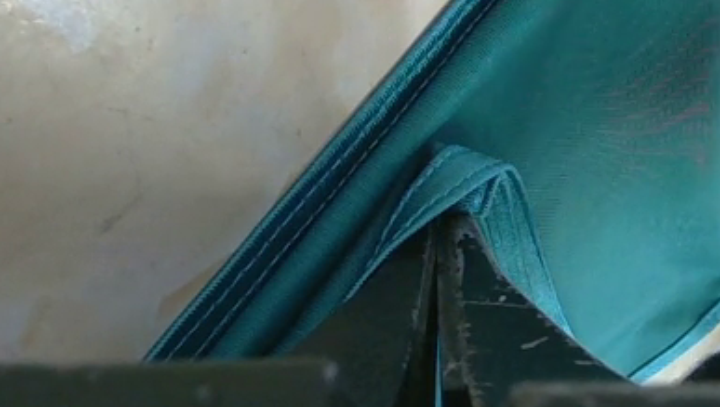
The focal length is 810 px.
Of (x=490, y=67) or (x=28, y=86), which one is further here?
(x=490, y=67)

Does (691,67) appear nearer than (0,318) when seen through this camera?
No

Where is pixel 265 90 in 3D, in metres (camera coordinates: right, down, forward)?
(-0.013, -0.016, 0.110)

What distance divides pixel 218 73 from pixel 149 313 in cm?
3.5

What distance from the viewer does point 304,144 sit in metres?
0.122

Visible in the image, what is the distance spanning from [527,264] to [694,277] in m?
0.147

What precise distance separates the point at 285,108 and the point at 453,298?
0.120ft

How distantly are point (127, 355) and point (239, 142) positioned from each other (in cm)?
3.3

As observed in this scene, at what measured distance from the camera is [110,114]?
95 millimetres

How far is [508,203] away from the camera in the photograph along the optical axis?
0.166 metres

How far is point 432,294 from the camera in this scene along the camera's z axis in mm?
101

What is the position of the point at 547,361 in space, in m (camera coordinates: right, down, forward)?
(0.019, 0.016, 0.081)

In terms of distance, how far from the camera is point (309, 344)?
8.9 cm

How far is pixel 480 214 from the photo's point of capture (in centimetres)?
15.3

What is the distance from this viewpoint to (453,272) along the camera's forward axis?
0.110 meters

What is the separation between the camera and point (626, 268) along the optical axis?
0.248 meters

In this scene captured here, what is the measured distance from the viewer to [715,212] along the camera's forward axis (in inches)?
11.41

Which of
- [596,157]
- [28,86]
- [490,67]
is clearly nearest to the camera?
[28,86]

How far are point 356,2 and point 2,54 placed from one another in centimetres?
5.1

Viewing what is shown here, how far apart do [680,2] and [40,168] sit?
15.9 centimetres

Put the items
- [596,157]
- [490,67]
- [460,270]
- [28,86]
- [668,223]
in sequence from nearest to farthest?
1. [28,86]
2. [460,270]
3. [490,67]
4. [596,157]
5. [668,223]

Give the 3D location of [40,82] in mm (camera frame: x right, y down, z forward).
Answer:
(-33, -13, 86)

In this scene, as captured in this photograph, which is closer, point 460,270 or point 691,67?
point 460,270
